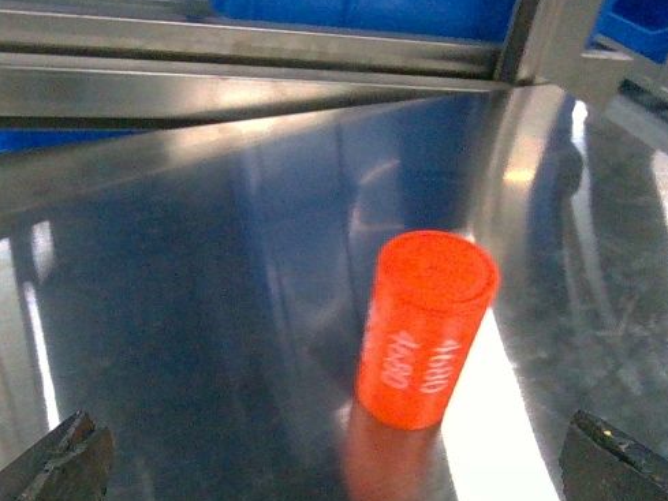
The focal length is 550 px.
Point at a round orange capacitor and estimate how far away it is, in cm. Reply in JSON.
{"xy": [435, 284], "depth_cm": 21.3}
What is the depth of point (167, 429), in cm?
25.9
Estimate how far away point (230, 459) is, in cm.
24.7
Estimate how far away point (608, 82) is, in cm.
64.4
